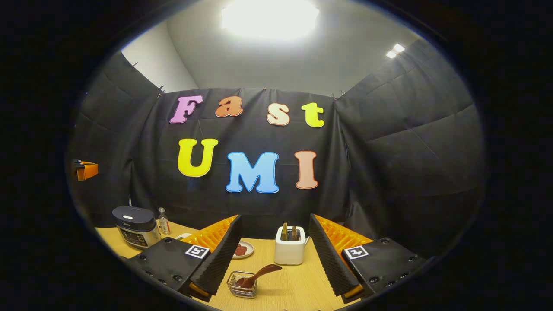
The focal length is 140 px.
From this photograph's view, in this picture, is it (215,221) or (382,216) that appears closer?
(382,216)

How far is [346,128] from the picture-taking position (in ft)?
3.84

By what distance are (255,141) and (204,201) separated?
620mm

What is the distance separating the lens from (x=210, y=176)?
871 millimetres

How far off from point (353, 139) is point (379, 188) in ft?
1.80

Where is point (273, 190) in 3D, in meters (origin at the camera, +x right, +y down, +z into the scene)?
(-0.033, 0.251, 0.923)

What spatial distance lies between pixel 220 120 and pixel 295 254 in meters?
1.10

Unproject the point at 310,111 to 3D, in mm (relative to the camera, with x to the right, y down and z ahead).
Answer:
(304, -503, 1210)

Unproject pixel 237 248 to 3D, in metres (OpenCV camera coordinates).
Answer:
(-0.208, 0.529, 0.549)

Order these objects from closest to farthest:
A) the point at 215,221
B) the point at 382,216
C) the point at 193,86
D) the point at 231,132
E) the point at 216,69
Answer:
the point at 382,216, the point at 215,221, the point at 231,132, the point at 216,69, the point at 193,86

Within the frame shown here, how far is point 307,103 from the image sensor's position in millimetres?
1234

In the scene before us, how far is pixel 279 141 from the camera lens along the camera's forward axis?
104.2 cm

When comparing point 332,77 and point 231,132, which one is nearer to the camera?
point 231,132

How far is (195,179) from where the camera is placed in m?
0.84

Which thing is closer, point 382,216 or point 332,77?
point 382,216

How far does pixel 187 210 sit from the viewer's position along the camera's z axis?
0.77m

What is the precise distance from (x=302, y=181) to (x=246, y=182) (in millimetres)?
392

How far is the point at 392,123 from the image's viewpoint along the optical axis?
0.64 metres

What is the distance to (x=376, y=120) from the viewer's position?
794mm

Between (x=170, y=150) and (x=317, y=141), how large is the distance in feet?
4.01

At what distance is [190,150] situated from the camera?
0.88 m

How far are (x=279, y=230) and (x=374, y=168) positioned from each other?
29.32 inches

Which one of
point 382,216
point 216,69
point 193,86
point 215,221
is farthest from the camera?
point 193,86
